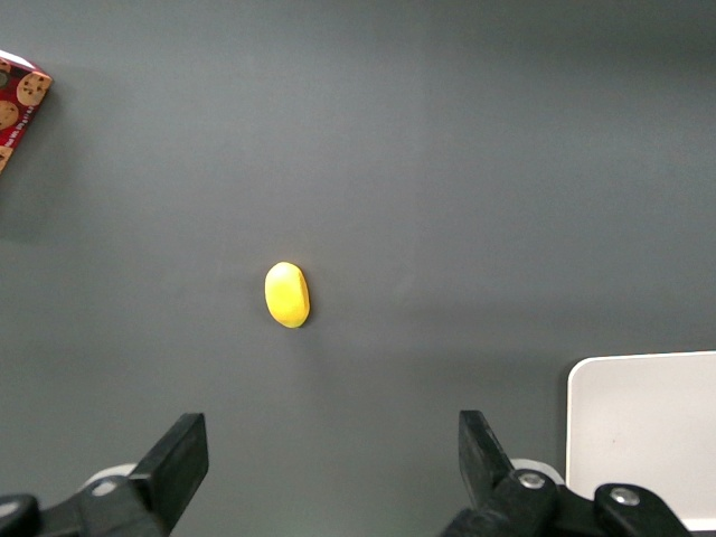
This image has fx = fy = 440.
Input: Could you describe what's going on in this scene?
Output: A gray surface holds a small yellow oval object near the middle, with part of a red package showing cookies at the upper left and a white tray-like item at the lower right. Two black gripper fingers reach in from the bottom edge.
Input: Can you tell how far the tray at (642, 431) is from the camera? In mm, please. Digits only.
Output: 595
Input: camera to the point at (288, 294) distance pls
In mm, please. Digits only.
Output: 529
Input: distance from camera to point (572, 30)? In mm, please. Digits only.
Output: 510
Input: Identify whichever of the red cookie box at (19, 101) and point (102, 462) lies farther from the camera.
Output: point (102, 462)
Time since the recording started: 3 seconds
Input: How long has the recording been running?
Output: The recording has been running for 3 seconds.
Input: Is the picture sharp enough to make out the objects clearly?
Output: Yes, the objects are in fairly clear focus under soft, even lighting.
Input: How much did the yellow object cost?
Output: Can't tell from the photo.
